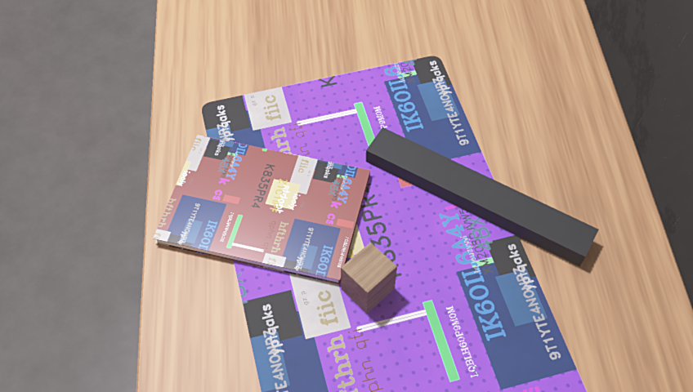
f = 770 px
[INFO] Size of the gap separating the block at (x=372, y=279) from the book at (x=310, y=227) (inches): 0.2 inches
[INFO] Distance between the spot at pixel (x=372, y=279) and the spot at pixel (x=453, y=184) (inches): 5.8 inches
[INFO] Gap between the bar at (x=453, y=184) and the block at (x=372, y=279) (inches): 4.0 inches
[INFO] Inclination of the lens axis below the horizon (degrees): 58 degrees
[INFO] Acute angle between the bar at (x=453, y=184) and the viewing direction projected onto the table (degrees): 59 degrees
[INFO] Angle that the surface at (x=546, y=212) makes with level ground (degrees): 0 degrees
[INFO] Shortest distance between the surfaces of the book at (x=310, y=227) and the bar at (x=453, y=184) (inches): 0.5 inches
